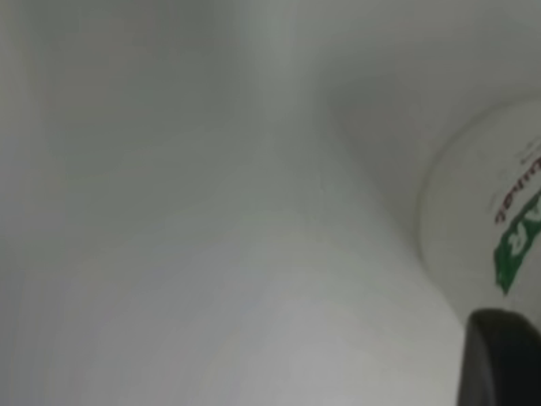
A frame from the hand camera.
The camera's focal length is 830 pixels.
Please compute the straight-line distance between the surface at (487, 105) and the surface at (300, 363). I need it in inches. Leave out the unit. -> 3.2
How far off is the surface at (169, 269) from the surface at (319, 169), in inches? Leave out the unit. -> 1.8
Is it more than 6 inches from the camera to the surface at (169, 269)? -> Yes.
